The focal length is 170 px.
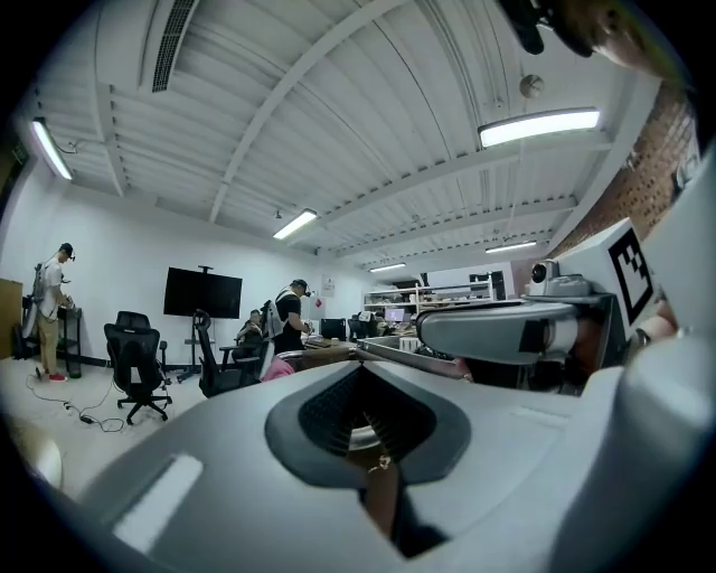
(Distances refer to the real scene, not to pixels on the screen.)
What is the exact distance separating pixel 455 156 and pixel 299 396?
2.838 meters

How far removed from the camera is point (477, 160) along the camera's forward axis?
5.756ft

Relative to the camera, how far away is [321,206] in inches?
119.53

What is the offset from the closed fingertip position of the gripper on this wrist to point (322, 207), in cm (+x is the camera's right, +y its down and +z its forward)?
(-79.0, -127.7, 296.1)

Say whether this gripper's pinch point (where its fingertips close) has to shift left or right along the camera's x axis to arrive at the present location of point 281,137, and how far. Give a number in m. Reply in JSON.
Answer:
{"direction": "left", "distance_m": 1.046}

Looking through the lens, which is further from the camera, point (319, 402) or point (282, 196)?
point (282, 196)

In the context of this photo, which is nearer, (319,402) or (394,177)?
(319,402)

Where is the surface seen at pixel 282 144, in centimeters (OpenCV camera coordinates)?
(-106.4, -166.0, 178.4)

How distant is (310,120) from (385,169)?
1.227 metres

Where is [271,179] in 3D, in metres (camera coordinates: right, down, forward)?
(-1.480, -1.473, 2.318)

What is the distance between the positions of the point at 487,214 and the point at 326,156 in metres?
3.256

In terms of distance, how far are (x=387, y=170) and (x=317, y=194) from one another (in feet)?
4.116

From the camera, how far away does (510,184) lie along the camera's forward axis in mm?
2163

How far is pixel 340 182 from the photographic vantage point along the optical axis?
251.9 cm

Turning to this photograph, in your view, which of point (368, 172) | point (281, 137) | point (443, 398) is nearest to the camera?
point (443, 398)

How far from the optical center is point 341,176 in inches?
93.89

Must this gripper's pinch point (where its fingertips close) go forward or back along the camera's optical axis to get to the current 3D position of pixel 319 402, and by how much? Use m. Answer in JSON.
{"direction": "back", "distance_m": 0.043}

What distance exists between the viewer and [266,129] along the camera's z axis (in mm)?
1531

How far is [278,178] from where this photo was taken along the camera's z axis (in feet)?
7.613

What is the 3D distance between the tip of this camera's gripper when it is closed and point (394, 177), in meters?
2.792

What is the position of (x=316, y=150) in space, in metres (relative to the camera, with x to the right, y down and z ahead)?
(-0.635, -1.612, 1.928)

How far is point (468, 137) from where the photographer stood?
161.4cm

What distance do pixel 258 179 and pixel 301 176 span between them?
724 millimetres

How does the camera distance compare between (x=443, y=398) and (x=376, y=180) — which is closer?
(x=443, y=398)

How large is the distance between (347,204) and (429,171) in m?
1.506

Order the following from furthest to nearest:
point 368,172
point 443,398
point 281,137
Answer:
point 368,172 → point 281,137 → point 443,398

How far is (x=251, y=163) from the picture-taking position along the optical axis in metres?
1.969
